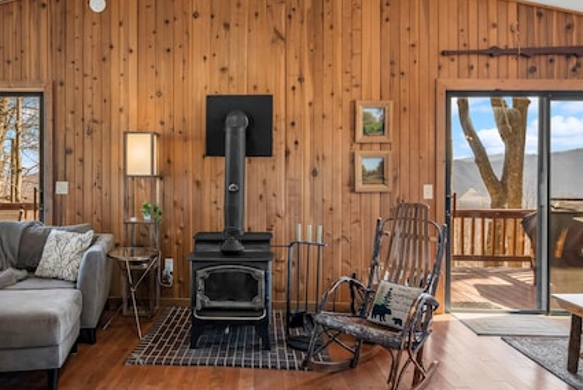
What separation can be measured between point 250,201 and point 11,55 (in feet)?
9.03

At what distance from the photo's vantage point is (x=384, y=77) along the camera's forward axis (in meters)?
4.25

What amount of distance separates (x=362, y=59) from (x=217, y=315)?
2713mm

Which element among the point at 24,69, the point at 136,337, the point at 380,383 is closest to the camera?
the point at 380,383

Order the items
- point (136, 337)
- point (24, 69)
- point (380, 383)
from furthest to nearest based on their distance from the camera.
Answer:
1. point (24, 69)
2. point (136, 337)
3. point (380, 383)

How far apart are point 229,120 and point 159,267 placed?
5.04ft

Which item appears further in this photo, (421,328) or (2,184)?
(2,184)

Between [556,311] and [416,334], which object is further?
[556,311]

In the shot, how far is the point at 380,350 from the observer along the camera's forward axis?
10.9ft

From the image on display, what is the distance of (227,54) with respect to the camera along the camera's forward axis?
161 inches

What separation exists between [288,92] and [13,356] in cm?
307

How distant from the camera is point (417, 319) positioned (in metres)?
2.60

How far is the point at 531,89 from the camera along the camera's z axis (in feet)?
14.4

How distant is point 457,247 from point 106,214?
3.62 meters

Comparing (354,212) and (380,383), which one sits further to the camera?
(354,212)

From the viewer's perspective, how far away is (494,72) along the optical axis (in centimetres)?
434

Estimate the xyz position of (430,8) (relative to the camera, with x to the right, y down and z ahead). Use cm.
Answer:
(129, -176, 427)

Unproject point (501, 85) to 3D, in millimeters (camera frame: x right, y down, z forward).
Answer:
(1938, -1027, 4333)

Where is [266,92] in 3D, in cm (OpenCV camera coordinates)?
(-25, -98, 412)

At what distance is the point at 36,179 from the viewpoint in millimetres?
4106

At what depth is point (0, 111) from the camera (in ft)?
13.3

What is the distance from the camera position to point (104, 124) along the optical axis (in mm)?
4000

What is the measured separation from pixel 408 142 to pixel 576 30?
187 cm
